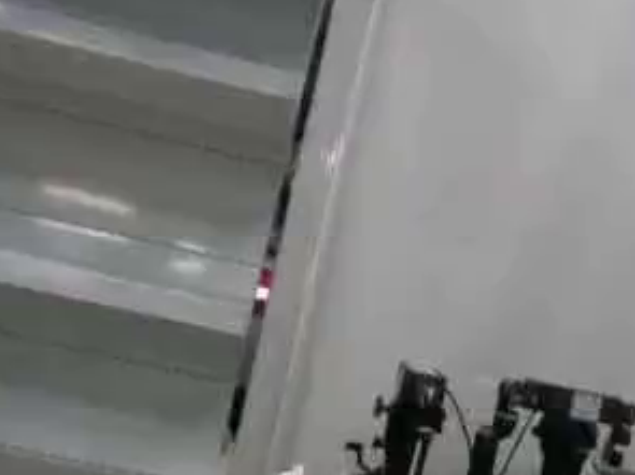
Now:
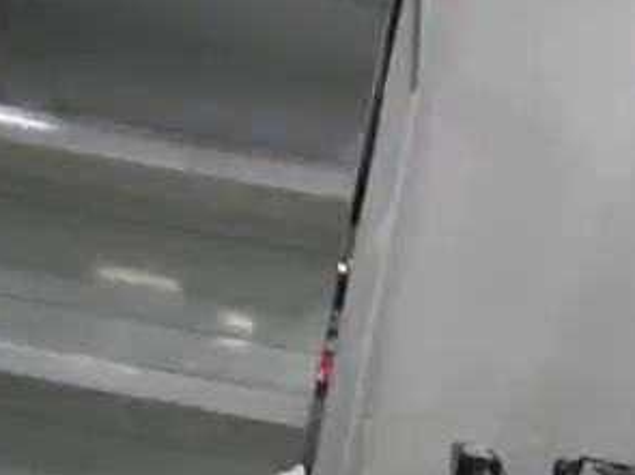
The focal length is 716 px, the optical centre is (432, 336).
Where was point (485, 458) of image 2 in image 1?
[430, 375]
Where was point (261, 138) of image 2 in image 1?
[207, 33]
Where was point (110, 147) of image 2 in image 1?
[35, 24]
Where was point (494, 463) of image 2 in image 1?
[438, 379]
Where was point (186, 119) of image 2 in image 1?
[125, 7]
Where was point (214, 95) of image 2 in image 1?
out of view
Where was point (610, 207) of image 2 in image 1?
[570, 129]
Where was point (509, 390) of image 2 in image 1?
[458, 312]
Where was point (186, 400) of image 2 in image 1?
[116, 301]
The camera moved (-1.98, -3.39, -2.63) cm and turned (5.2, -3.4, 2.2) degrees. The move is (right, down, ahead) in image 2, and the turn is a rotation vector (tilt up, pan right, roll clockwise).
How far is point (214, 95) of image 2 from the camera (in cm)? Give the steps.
In image 1: out of view, so can't triangulate
Depth ≈ 147.1 cm
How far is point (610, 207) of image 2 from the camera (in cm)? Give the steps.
In image 1: (570, 129)
Lens distortion: small
Corrected for the turn = (570, 129) rotated by (-5.2, 3.4, -2.2) degrees = (604, 190)
Shift in y = 190 - 207 = -17 px
Pixels from centre = 190 - 336 = -146 px
Depth = (focal length · move down - pixels from centre · move ahead) / shift = (716 · (-3.39) - (-146) · (-2.63)) / (-17) = (-2427.24 - 383.98) / (-17) = -2811.22 / (-17) = 165.4 cm
